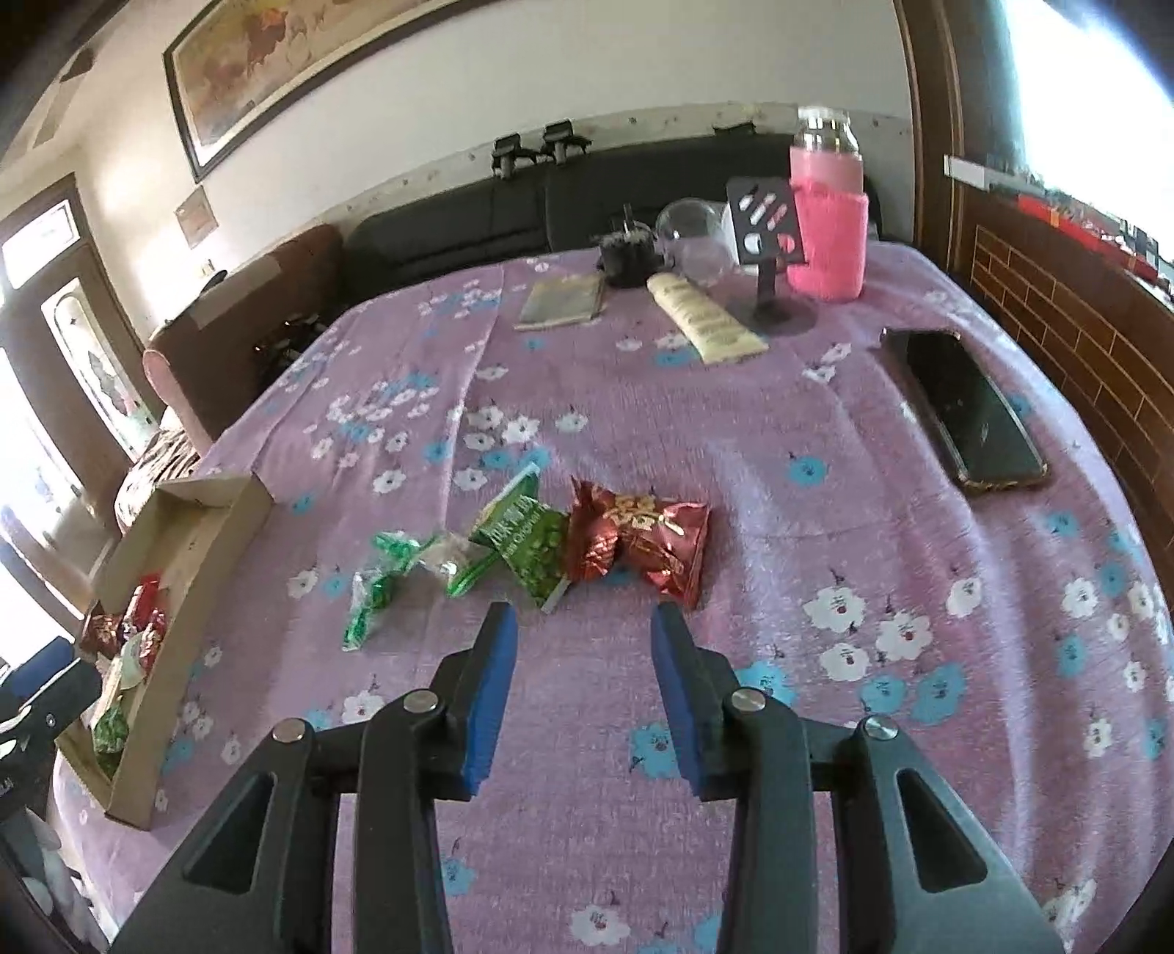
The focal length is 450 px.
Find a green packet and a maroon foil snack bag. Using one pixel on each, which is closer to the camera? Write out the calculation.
Green packet: pixel (373, 584), depth ≈ 21.6 cm
Maroon foil snack bag: pixel (654, 534), depth ≈ 19.2 cm
Comparison: 19.2 < 21.6
Closer: maroon foil snack bag
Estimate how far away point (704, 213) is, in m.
0.397
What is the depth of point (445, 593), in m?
0.221
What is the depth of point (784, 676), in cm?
15.5
